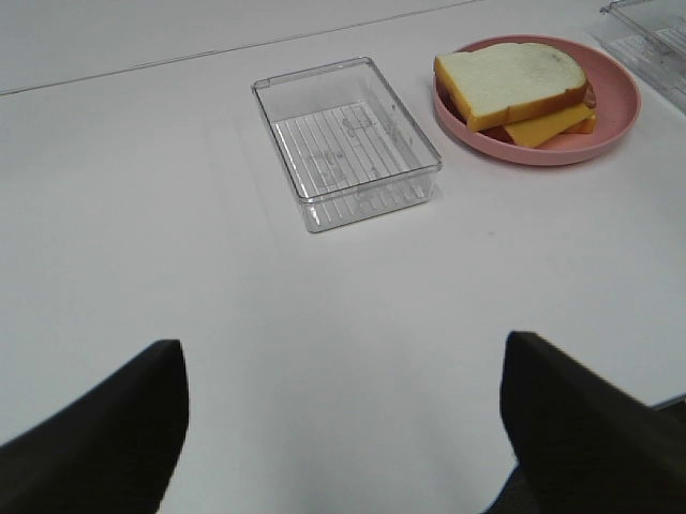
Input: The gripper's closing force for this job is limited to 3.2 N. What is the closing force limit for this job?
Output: 3.2 N
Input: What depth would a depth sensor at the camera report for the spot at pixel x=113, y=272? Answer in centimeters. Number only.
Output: 45.4
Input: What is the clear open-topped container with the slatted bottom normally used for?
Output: Holding or storing small items
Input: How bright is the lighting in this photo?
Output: The scene is brightly and evenly lit.
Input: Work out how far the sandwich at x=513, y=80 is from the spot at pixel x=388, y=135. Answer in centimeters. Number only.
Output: 13.5
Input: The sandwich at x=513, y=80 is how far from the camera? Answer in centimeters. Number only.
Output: 53.2
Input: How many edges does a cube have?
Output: Twelve edges
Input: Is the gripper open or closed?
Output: The gripper is open, with a wide gap between its two dark fingers.
